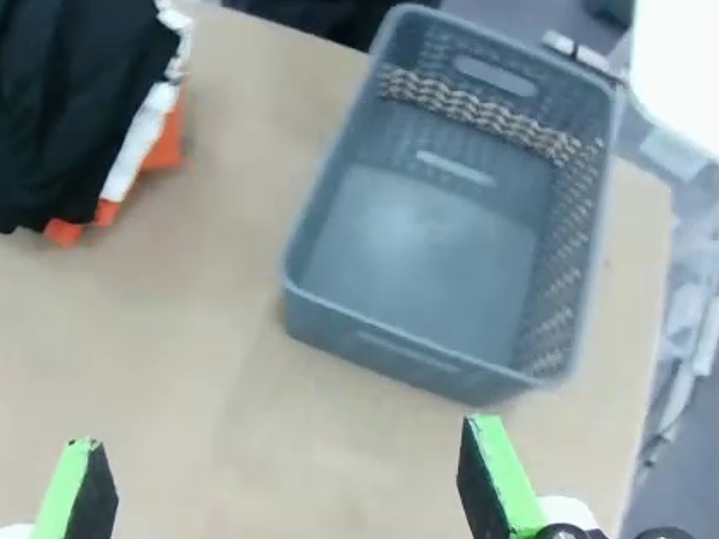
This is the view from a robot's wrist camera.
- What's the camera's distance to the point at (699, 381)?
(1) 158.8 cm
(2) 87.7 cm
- (1)
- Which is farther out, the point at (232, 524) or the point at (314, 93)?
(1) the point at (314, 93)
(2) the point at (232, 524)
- (1)
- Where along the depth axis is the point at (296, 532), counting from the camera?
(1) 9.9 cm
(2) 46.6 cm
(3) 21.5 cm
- (2)
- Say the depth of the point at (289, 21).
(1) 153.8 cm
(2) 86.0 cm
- (2)
